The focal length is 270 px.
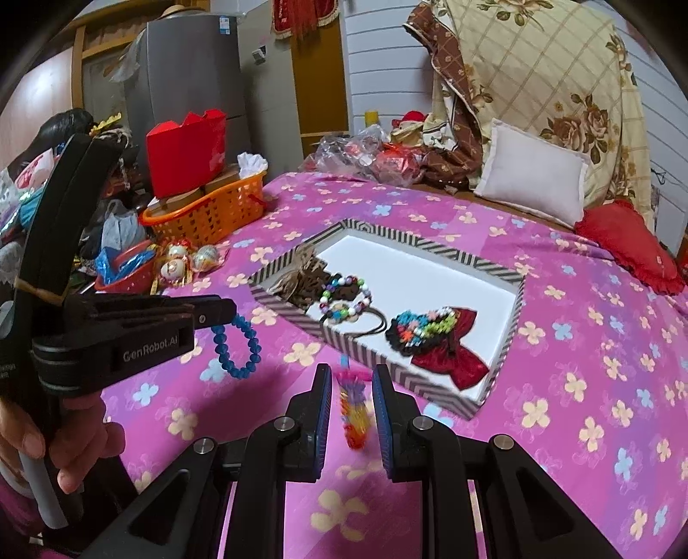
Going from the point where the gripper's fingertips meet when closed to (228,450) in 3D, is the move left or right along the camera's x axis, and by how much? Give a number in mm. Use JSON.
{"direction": "left", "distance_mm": 38}

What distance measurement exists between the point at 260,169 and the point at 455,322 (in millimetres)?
554

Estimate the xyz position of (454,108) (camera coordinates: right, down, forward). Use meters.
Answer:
(0.392, -0.714, 0.705)

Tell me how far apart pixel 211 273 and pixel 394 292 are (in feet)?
1.09

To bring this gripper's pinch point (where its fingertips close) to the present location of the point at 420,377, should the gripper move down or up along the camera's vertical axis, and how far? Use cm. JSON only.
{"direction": "down", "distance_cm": 2.6}

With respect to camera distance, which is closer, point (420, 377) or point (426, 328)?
point (420, 377)

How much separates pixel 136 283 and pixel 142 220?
158 mm

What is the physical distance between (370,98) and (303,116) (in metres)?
0.43

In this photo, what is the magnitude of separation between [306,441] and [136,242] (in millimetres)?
1304

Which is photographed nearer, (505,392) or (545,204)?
(505,392)

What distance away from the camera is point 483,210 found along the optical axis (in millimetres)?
580

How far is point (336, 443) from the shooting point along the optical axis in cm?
21.4

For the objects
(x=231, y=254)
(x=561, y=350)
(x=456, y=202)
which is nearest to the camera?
(x=561, y=350)

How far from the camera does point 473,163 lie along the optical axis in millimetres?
755

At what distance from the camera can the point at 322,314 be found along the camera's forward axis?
33.8 cm

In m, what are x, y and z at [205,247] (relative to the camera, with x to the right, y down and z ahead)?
(-0.265, -0.110, 0.442)

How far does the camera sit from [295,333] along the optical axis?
0.32 meters

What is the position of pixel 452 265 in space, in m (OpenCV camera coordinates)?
(0.166, -0.062, 0.387)

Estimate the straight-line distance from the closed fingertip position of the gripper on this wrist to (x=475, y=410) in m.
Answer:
0.14

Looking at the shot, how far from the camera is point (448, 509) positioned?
0.144 feet

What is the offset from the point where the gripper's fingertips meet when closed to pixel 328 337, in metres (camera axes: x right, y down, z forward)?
(-0.020, -0.002, 0.158)

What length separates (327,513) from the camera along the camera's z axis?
6.47 inches

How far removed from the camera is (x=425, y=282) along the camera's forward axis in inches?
14.59

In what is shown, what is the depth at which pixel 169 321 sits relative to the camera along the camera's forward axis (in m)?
0.10

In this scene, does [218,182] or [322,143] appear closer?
[218,182]

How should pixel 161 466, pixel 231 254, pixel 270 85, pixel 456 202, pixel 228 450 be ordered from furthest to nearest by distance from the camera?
pixel 270 85 → pixel 456 202 → pixel 231 254 → pixel 161 466 → pixel 228 450

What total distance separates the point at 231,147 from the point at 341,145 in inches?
26.27
